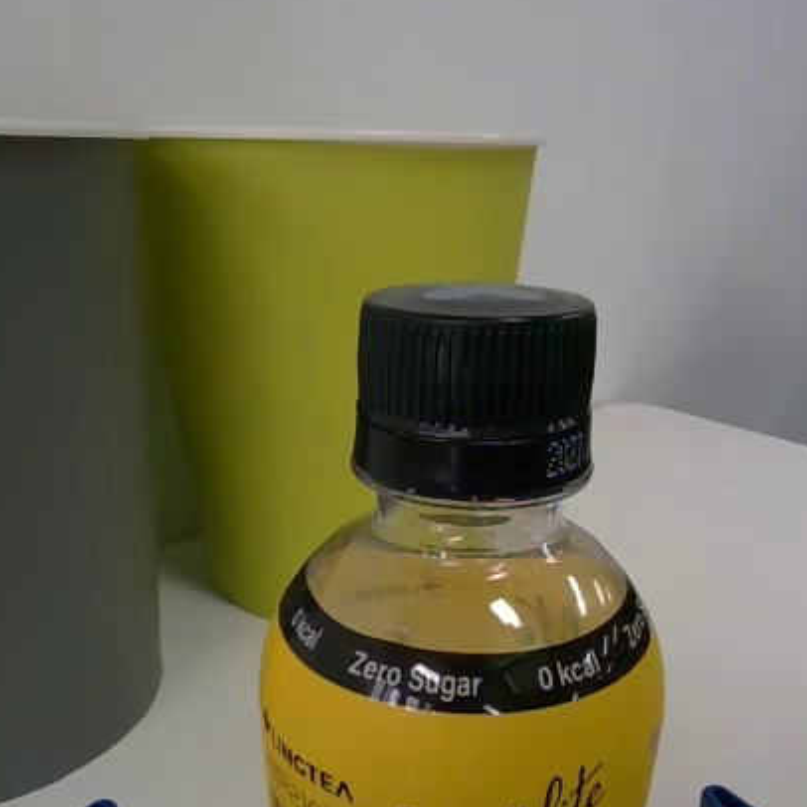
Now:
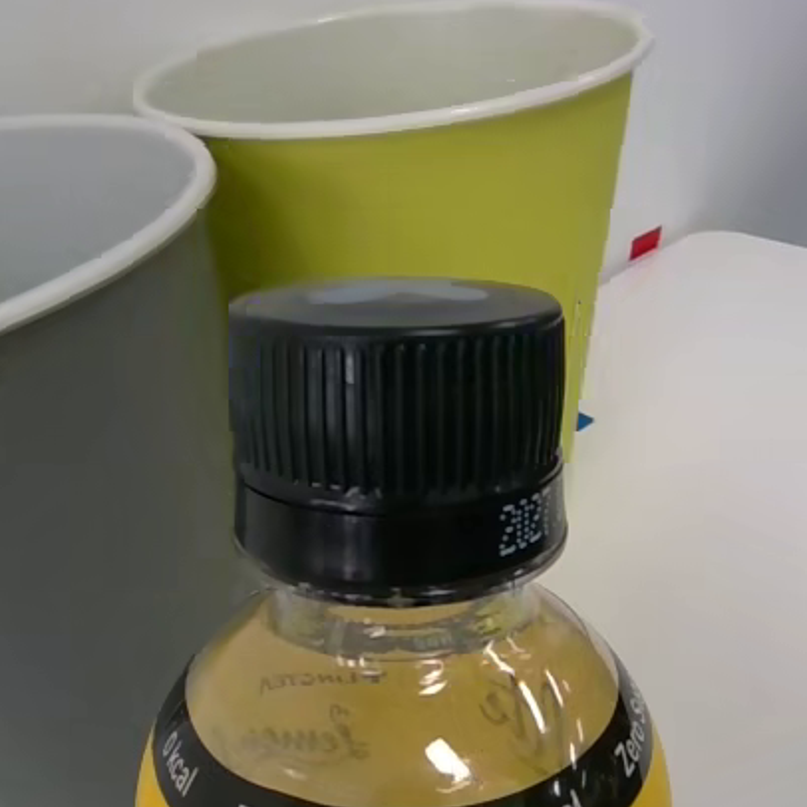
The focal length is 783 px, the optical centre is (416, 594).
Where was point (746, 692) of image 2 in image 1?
hidden
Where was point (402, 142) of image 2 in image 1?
[326, 149]
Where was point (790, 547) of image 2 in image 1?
[689, 628]
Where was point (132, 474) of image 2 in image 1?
[19, 354]
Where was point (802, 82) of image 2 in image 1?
[713, 295]
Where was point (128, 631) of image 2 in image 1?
out of view
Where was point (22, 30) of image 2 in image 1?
[25, 78]
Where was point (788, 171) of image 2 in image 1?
[705, 368]
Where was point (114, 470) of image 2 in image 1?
[0, 340]
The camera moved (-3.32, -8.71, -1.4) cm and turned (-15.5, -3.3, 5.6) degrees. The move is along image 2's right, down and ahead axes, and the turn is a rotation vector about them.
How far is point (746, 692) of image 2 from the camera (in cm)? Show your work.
Match in image 1: hidden, so can't triangulate
Depth by eye ≈ 36.3 cm
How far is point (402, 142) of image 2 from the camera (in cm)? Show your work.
Match in image 1: (326, 149)
Lens distortion: small
Without the rotation = (326, 149) rotated by (15.5, 3.3, -5.6) degrees = (292, -174)
Disparity in y = -174 − 142 = -316 px
Pixels from centre = -174 − 594 = -768 px
Depth = (focal length × move down − pixels from centre × move ahead) ÷ disparity = (783 × (-8.71) − (-768) × (-1.4)) ÷ (-316) = (-6819.93 − 1075.2) ÷ (-316) = -7895.13 ÷ (-316) = 25.0 cm
